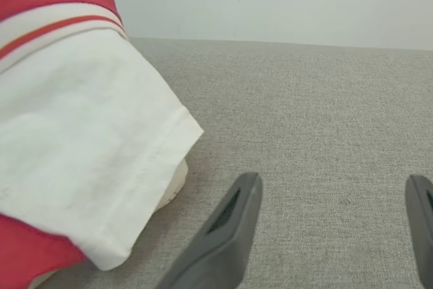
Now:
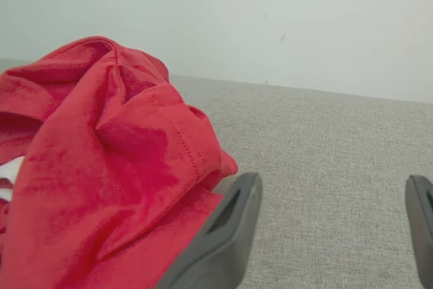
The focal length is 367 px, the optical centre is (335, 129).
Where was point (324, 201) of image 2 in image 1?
[283, 140]
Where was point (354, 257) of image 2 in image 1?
[314, 189]
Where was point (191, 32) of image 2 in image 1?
out of view
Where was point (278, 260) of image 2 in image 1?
hidden
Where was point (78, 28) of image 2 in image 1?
out of view
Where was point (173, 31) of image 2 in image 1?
out of view
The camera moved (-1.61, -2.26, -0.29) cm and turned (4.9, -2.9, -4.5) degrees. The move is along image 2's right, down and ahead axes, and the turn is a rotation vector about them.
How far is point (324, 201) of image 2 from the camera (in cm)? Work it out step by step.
Same point in image 1: (283, 140)
Lens distortion: small
Without the rotation = (283, 140) rotated by (-4.9, 2.9, 4.5) degrees = (300, 168)
Disparity in y = 168 - 201 = -33 px
Pixels from centre = 168 - 129 = 39 px
Depth = (focal length × move down - pixels from centre × move ahead) / disparity = (367 × (-2.26) - 39 × (-0.29)) / (-33) = (-829.42 - (-11.31)) / (-33) = -818.11 / (-33) = 24.8 cm
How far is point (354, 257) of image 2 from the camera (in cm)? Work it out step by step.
Same point in image 1: (314, 189)
Lens distortion: small
Without the rotation = (314, 189) rotated by (-4.9, 2.9, 4.5) degrees = (326, 220)
Disparity in y = 220 - 257 = -37 px
Pixels from centre = 220 - 129 = 91 px
Depth = (focal length × move down - pixels from centre × move ahead) / disparity = (367 × (-2.26) - 91 × (-0.29)) / (-37) = (-829.42 - (-26.39)) / (-37) = -803.03 / (-37) = 21.7 cm
